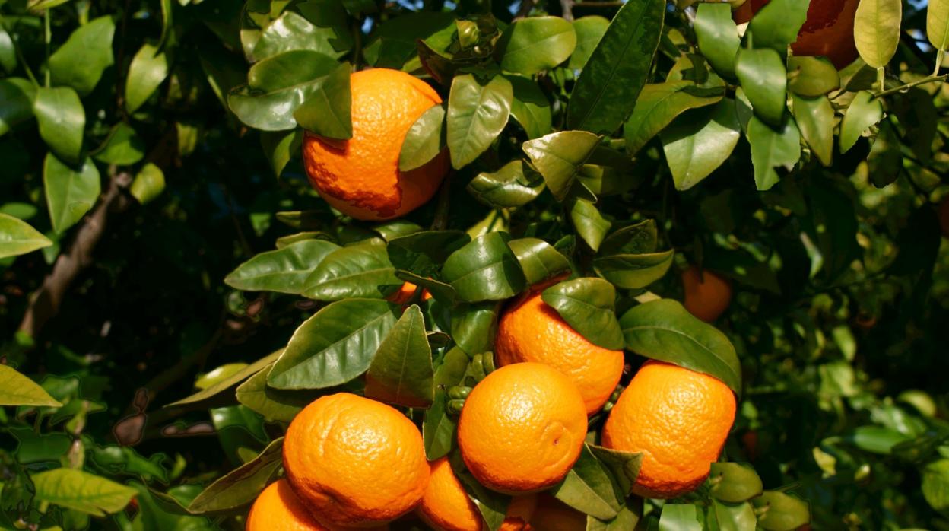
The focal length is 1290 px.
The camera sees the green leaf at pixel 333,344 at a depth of 0.597 meters.
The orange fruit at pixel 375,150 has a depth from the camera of 0.614 meters.
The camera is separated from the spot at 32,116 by 0.726 meters.
